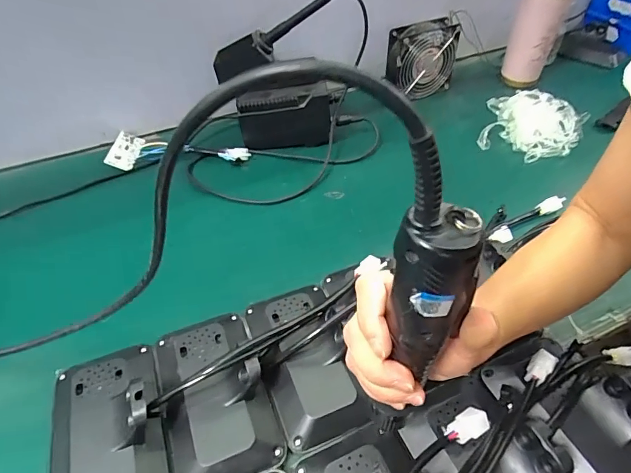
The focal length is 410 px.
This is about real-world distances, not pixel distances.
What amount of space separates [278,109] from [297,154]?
0.269ft

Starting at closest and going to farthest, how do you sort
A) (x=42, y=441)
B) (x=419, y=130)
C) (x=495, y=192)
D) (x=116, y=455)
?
(x=419, y=130) < (x=116, y=455) < (x=42, y=441) < (x=495, y=192)

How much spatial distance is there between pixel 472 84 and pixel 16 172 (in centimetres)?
80.9

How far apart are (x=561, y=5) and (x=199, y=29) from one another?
0.57 metres

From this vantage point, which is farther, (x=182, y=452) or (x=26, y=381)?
(x=26, y=381)

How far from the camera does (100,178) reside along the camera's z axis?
62.9 centimetres

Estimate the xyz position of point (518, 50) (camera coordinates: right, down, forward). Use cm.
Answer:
(35.6, -32.7, 72.8)

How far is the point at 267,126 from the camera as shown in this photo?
639 mm

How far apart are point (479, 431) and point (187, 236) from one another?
39.9cm

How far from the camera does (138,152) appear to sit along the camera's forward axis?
665 mm

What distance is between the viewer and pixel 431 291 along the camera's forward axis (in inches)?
7.53

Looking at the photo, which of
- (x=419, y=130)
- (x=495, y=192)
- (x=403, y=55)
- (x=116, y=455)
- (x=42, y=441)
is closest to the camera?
(x=419, y=130)

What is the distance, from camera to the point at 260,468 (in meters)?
0.34

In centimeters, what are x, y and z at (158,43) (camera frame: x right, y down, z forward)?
(-20.7, -25.4, 54.5)

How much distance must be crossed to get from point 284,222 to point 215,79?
0.870 ft

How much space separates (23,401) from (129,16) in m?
0.47

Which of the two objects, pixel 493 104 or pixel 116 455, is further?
pixel 493 104

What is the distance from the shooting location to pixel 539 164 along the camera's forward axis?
0.62 metres

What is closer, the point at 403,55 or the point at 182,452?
the point at 182,452

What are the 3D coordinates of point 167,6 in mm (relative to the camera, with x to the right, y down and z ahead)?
(-167, -260, 467)

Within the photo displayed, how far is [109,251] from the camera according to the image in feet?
1.83

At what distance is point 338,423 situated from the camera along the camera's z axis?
35.5cm

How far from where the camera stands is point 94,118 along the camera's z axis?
676mm
